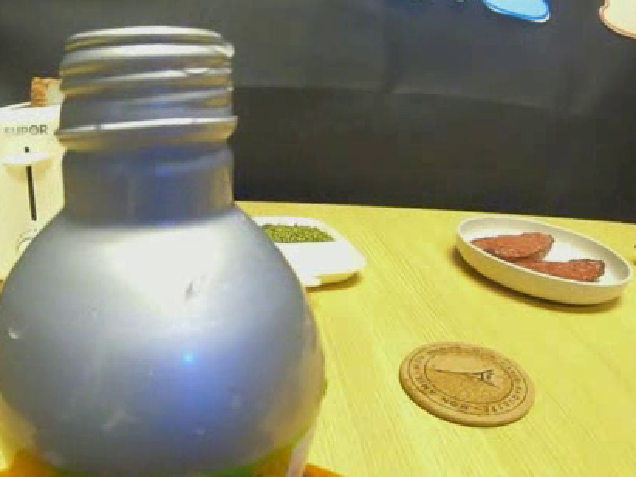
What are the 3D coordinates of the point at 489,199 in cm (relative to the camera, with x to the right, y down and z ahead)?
(27.9, -7.4, 78.2)

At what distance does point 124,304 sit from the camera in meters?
0.071

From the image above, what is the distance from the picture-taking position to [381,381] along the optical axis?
11.84 inches

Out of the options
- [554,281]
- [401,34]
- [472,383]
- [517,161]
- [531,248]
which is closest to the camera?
[472,383]

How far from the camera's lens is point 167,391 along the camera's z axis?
69 millimetres

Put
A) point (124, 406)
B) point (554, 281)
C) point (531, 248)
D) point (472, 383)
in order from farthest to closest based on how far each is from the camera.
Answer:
point (531, 248) → point (554, 281) → point (472, 383) → point (124, 406)

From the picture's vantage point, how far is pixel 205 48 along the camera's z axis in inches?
3.09

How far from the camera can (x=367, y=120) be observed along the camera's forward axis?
0.706 m

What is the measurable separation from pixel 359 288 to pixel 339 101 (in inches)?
14.72

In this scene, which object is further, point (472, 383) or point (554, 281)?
point (554, 281)

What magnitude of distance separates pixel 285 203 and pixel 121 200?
59.6 centimetres

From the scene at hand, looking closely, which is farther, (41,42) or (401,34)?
(401,34)

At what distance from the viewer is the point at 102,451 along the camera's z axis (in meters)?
0.066

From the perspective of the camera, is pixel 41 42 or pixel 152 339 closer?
pixel 152 339

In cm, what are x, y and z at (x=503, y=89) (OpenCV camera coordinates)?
(30.7, -26.4, 73.4)

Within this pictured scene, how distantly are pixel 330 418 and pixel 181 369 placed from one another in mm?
214

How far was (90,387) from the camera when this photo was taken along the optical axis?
6.6 cm

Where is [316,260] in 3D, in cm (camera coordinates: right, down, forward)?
(-0.1, 2.2, 44.4)

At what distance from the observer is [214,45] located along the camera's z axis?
0.081 metres

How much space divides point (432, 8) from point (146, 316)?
75.6 centimetres

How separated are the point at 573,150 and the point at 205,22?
2.067 ft

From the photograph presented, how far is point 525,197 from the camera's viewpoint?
31.31 inches

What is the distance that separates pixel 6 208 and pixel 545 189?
784 mm
